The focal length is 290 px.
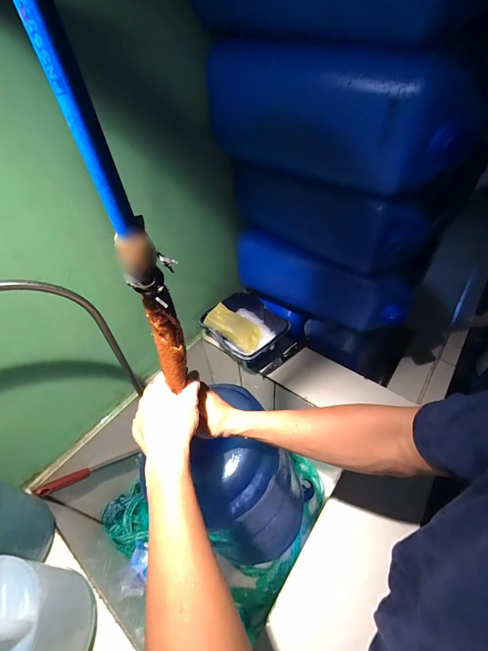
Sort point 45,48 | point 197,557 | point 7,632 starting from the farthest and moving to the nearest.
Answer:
point 7,632
point 197,557
point 45,48

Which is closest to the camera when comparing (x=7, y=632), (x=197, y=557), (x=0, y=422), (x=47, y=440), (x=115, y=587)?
(x=197, y=557)

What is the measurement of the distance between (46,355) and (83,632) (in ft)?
1.329

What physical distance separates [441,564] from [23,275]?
61.3 centimetres

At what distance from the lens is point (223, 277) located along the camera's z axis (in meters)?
0.827

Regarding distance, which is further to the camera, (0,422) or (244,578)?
(244,578)

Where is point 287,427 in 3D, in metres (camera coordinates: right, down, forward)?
(0.060, 0.141, 0.405)

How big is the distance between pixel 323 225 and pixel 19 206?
19.51 inches

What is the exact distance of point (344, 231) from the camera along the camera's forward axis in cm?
55.9

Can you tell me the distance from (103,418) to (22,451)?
0.504ft

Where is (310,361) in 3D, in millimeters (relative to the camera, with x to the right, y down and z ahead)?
(167, 92, 736)

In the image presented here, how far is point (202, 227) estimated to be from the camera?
2.359ft

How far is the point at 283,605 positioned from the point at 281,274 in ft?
2.011

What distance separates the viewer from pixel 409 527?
19.46 inches

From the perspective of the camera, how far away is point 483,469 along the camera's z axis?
267 mm

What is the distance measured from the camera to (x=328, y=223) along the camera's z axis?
0.564 m

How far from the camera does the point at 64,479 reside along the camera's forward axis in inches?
24.35

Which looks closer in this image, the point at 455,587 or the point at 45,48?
the point at 45,48

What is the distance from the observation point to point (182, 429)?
342mm

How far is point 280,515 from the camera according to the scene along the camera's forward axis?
0.575 metres

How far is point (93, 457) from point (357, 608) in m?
0.579

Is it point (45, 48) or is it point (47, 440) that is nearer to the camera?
point (45, 48)

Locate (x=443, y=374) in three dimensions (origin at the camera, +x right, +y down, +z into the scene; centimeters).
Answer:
(60.5, 15.0, 88.4)
